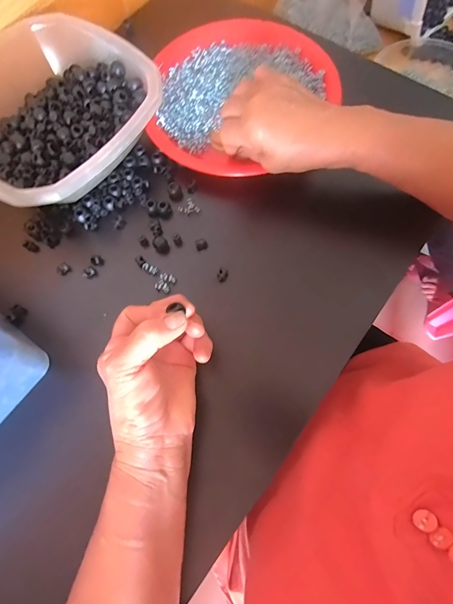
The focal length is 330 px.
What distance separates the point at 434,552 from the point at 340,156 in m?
0.30

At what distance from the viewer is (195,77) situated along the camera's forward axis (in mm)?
413

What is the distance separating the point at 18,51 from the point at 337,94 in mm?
366

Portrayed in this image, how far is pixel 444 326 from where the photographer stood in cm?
101.4

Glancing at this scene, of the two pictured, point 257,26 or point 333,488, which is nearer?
point 333,488

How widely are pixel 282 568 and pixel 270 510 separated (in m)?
0.05

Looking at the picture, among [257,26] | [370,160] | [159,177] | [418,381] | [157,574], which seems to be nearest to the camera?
[157,574]

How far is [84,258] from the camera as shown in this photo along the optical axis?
0.37 meters

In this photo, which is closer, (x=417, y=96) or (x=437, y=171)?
(x=437, y=171)

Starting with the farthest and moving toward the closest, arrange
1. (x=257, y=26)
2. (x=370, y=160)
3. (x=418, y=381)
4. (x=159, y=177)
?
(x=257, y=26) → (x=159, y=177) → (x=370, y=160) → (x=418, y=381)

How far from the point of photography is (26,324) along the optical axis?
338 millimetres

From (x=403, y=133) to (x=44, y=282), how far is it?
0.38 m

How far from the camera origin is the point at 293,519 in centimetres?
24.1

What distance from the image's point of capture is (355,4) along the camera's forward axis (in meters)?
0.66

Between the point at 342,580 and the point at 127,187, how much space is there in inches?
15.35

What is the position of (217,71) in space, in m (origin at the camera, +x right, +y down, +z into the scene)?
(-0.011, -0.283, 0.407)

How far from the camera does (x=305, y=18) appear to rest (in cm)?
64.7

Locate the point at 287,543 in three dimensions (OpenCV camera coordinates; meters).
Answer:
(0.044, 0.175, 0.232)

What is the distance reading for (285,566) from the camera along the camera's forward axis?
0.22 meters

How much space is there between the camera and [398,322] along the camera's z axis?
3.479ft

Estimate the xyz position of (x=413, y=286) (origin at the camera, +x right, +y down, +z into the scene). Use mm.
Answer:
(628, -50, 1087)

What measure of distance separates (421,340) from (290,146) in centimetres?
98.7

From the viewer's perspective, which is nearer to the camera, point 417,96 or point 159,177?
point 159,177
